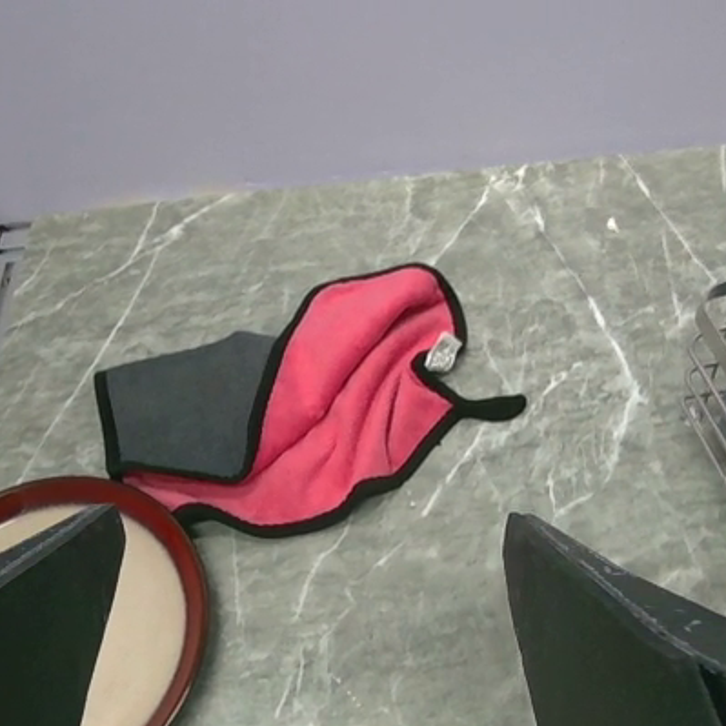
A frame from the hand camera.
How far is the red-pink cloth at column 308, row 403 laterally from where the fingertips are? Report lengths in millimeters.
19 millimeters to the left
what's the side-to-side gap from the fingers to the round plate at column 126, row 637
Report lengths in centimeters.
12 centimeters to the left
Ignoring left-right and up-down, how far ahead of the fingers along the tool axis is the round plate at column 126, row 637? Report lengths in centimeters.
10 centimeters
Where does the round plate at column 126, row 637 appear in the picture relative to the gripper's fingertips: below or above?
below
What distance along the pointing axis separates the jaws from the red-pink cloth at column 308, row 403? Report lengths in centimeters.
25 centimeters
